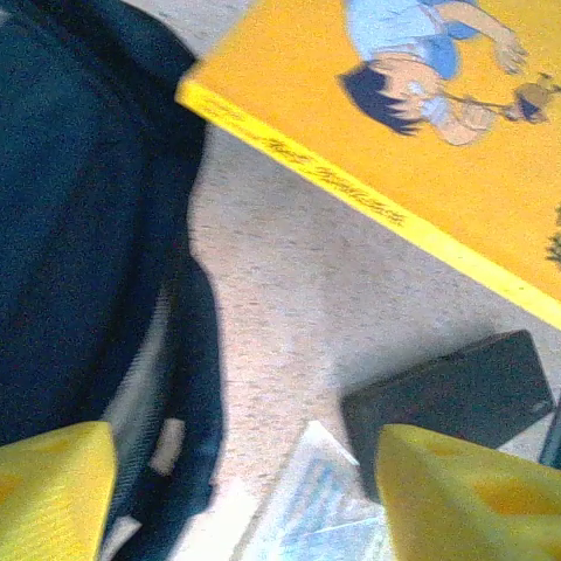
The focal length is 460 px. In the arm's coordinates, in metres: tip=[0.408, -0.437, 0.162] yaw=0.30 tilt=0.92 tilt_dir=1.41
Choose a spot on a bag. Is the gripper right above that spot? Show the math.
Bag: pixel (4, 234)
Spot straight below the gripper: (120, 439)
Gap right in the picture ≈ -0.050 m
Gap up in the picture ≈ 0.065 m
Picture right, in the arm's axes = (cos(yaw), sin(yaw)) = (cos(0.30), sin(0.30)) = (0.955, 0.296)
Picture up, in the arm's axes = (-sin(yaw), cos(yaw)) = (-0.296, 0.955)
Move = gap right × picture right + gap up × picture up = -0.050 × (0.955, 0.296) + 0.065 × (-0.296, 0.955) = (-0.067, 0.047) m
Target = tip + move = (0.408, -0.437) + (-0.067, 0.047) = (0.341, -0.390) m
Length of the move = √((-0.067)² + 0.047²) = 0.082 m
Lined up (within 0.02 m)? 0.082 ≥ 0.02, so no
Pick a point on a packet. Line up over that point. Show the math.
Packet: pixel (316, 508)
Spot straight below the gripper: (120, 439)
Gap right in the picture ≈ 0.131 m
Gap up in the picture ≈ -0.039 m
Picture right, in the arm's axes = (cos(yaw), sin(yaw)) = (cos(0.30), sin(0.30)) = (0.955, 0.296)
Picture up, in the arm's axes = (-sin(yaw), cos(yaw)) = (-0.296, 0.955)
Move = gap right × picture right + gap up × picture up = 0.131 × (0.955, 0.296) + (-0.039) × (-0.296, 0.955) = (0.137, 0.002) m
Target = tip + move = (0.408, -0.437) + (0.137, 0.002) = (0.545, -0.435) m
Length of the move = √(0.137² + 0.002²) = 0.137 m
Lined up before moving (within 0.02 m)? 0.137 ≥ 0.02, so no
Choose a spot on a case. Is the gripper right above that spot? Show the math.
Case: pixel (448, 403)
Spot straight below the gripper: (120, 439)
Gap right in the picture ≈ 0.223 m
Gap up in the picture ≈ 0.022 m
Picture right, in the arm's axes = (cos(yaw), sin(yaw)) = (cos(0.30), sin(0.30)) = (0.955, 0.296)
Picture up, in the arm's axes = (-sin(yaw), cos(yaw)) = (-0.296, 0.955)
Move = gap right × picture right + gap up × picture up = 0.223 × (0.955, 0.296) + 0.022 × (-0.296, 0.955) = (0.206, 0.087) m
Target = tip + move = (0.408, -0.437) + (0.206, 0.087) = (0.614, -0.350) m
Length of the move = √(0.206² + 0.087²) = 0.224 m
Lined up (within 0.02 m)? 0.224 ≥ 0.02, so no
